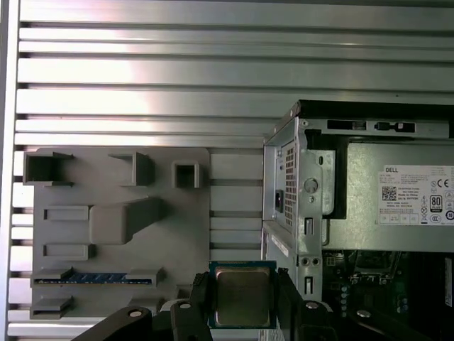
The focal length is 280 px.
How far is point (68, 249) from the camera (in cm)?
33.4
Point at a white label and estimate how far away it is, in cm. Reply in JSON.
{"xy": [415, 193], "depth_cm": 19.8}
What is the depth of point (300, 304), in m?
0.11
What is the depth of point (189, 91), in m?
0.36
